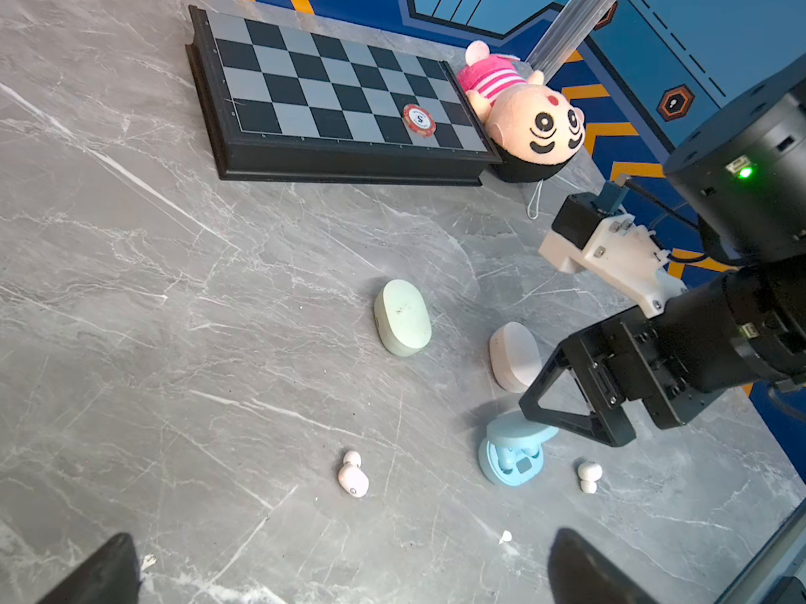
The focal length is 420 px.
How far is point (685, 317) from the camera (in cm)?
24.5
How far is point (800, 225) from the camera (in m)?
0.18
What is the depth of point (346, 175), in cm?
41.5
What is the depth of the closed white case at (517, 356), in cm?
40.4
